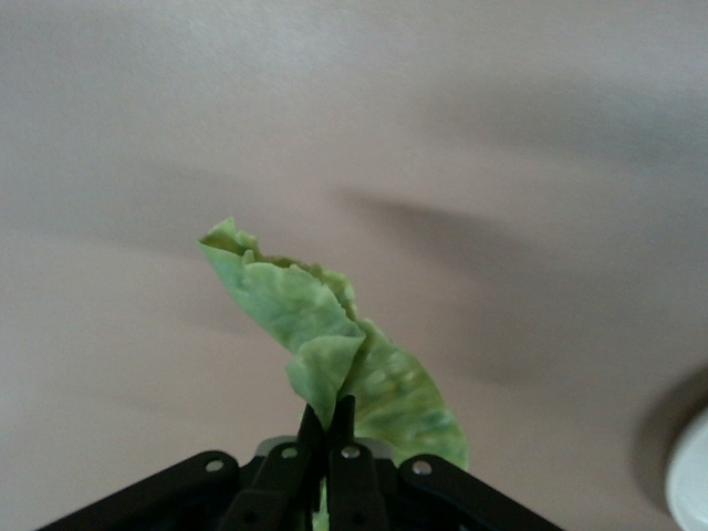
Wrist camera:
Which of the lettuce located at column 332, row 343 and the spot at pixel column 247, row 483 is the camera farther from?

the lettuce located at column 332, row 343

Estimate the distance from the camera to the spot at pixel column 147, row 412.

~15.3 inches

Depth reading at the spot at pixel column 498, row 375?

~12.7 inches

If you measured straight from the spot at pixel column 104, row 51 to the lettuce located at column 332, row 343 with a ruler, what would you get?

~9.7 inches

Checking: how far is the spot at pixel column 104, row 51 from my camera right now?

~10.3 inches

Quick one: the spot at pixel column 646, row 164 or the spot at pixel column 688, row 395, which is farther out from the camera?

the spot at pixel column 688, row 395

If you stretched a string from the spot at pixel column 495, row 467 straight to the spot at pixel column 688, row 395, how long would it be?

~6.1 inches

i need the depth for the spot at pixel column 495, row 467

~14.3 inches

